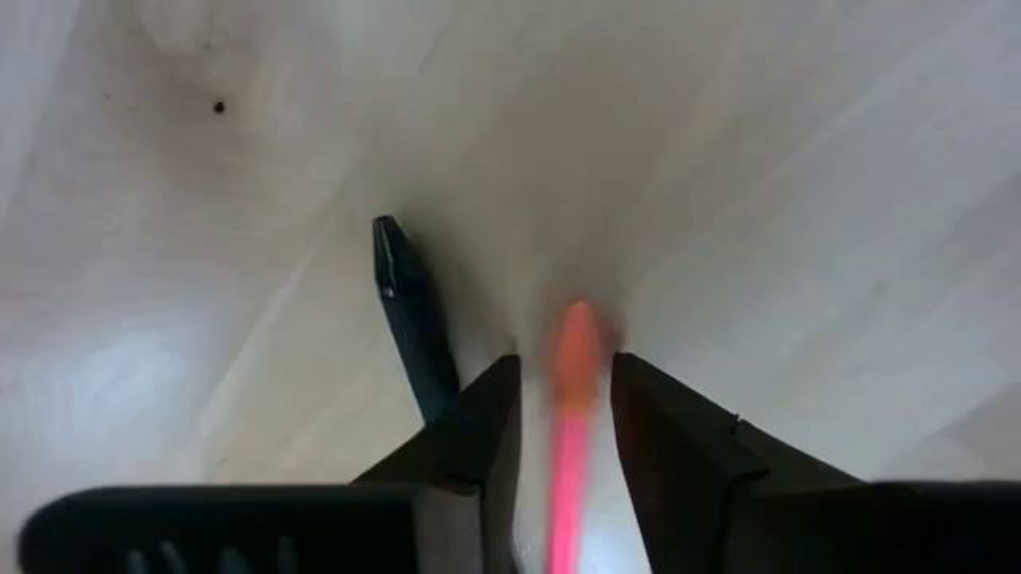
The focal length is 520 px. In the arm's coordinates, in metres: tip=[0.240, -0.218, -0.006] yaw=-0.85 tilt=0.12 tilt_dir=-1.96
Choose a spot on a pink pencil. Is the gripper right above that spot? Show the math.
Pink pencil: pixel (570, 418)
Going straight down, the gripper lands at: (559, 366)
Offset right in the image ≈ 0.003 m
Offset up in the image ≈ -0.016 m
Image right, in the arm's axes = (cos(yaw), sin(yaw)) = (cos(-0.85), sin(-0.85)) = (0.660, -0.751)
Image up, in the arm's axes = (-sin(yaw), cos(yaw)) = (0.751, 0.660)
Move = offset right · image right + offset up · image up = 0.003 · (0.660, -0.751) + (-0.016) · (0.751, 0.660) = (-0.010, -0.013) m
New position = tip + move = (0.240, -0.218) + (-0.010, -0.013) = (0.230, -0.231) m
Distance to move = √((-0.010)² + (-0.013)²) = 0.016 m
Lined up (within 0.02 m)? 0.016 < 0.02, so yes
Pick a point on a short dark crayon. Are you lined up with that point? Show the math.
Short dark crayon: pixel (410, 319)
Going straight down, the gripper lands at: (559, 366)
Offset right in the image ≈ -0.031 m
Offset up in the image ≈ 0.016 m
Image right, in the arm's axes = (cos(yaw), sin(yaw)) = (cos(-0.85), sin(-0.85)) = (0.660, -0.751)
Image up, in the arm's axes = (-sin(yaw), cos(yaw)) = (0.751, 0.660)
Move = offset right · image right + offset up · image up = -0.031 · (0.660, -0.751) + 0.016 · (0.751, 0.660) = (-0.008, 0.034) m
New position = tip + move = (0.240, -0.218) + (-0.008, 0.034) = (0.232, -0.184) m
Distance to move = √((-0.008)² + 0.034²) = 0.035 m
Lined up (within 0.02 m)? 0.035 ≥ 0.02, so no
